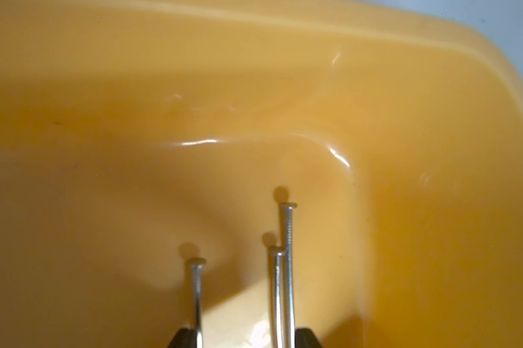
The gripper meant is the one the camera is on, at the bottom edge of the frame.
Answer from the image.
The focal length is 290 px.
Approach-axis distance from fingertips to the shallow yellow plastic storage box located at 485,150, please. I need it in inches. Roughly 0.7 in ahead of the tips.
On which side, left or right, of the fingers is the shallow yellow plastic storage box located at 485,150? Easy: right.
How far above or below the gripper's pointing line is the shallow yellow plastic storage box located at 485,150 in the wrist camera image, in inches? Roughly 2.2 in up.
